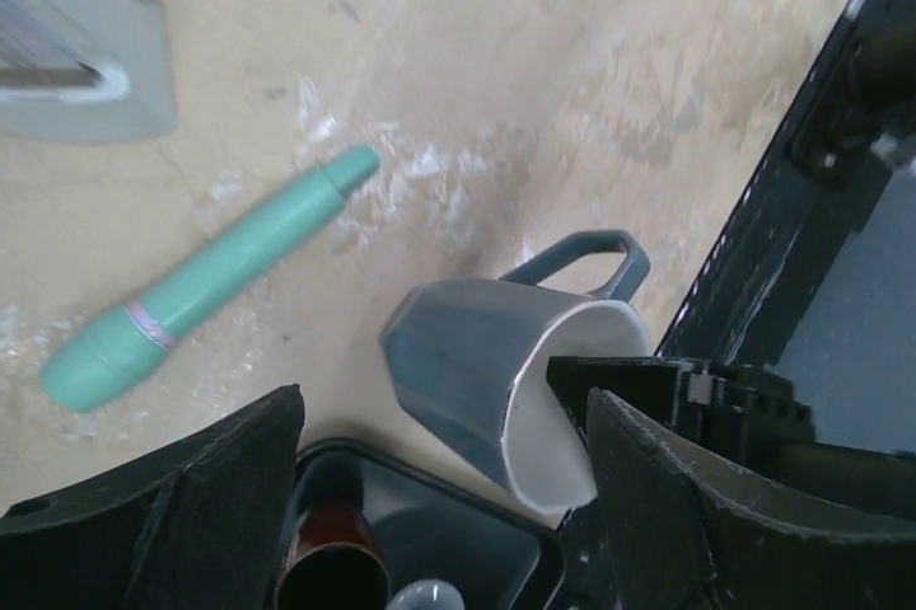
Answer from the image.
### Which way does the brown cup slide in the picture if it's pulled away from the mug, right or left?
left

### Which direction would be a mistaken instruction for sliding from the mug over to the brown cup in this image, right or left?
right

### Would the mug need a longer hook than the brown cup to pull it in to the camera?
no

